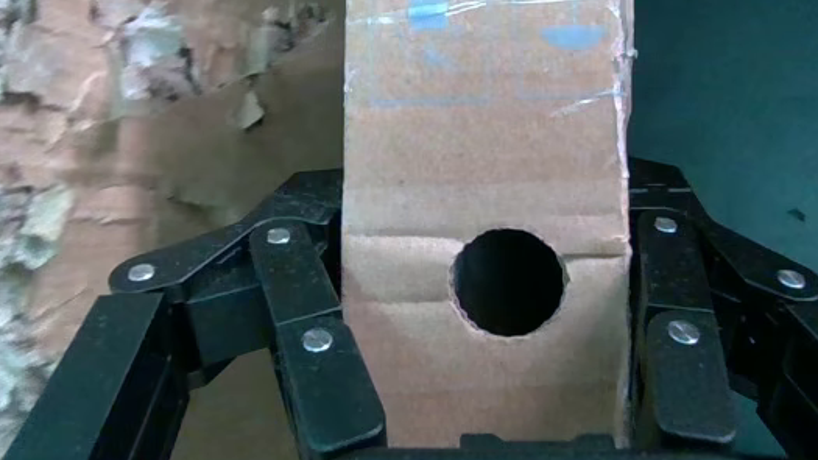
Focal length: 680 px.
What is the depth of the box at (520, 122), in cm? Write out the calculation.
Real span ≈ 5.0 cm
Endpoints: (347, 122), (626, 123)
Apparent span = √((626 - 347)² + (123 - 122)²) = 279 px
Distance from the camera = focal length × real span / apparent span = 680 × 5.0 / 279 = 12.2 cm
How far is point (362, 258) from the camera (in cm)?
12.3
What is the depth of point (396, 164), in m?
0.123
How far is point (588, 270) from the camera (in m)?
0.119
